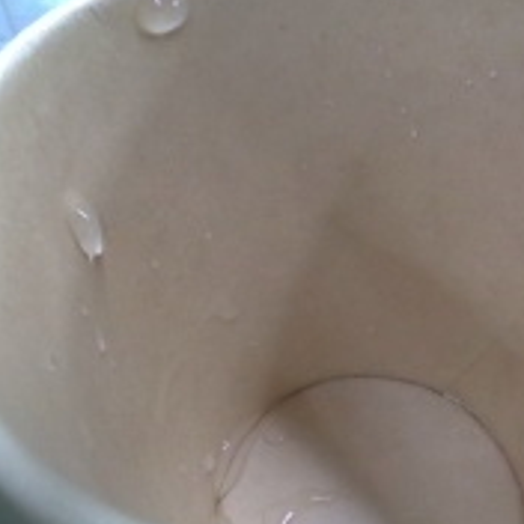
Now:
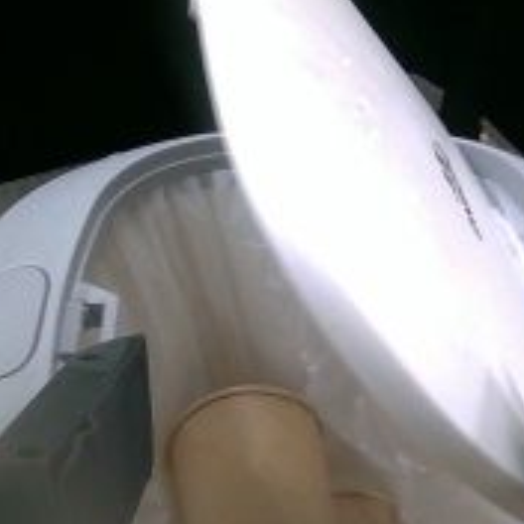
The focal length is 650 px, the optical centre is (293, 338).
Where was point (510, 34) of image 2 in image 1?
out of view
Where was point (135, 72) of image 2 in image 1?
out of view
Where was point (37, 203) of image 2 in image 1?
out of view
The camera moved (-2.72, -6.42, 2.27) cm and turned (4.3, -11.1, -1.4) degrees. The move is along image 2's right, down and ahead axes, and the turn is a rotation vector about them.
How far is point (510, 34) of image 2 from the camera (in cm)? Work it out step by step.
In image 1: out of view, so can't triangulate
Depth ~ 120.3 cm
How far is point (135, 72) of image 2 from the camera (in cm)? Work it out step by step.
In image 1: out of view, so can't triangulate
Depth ~ 134.2 cm
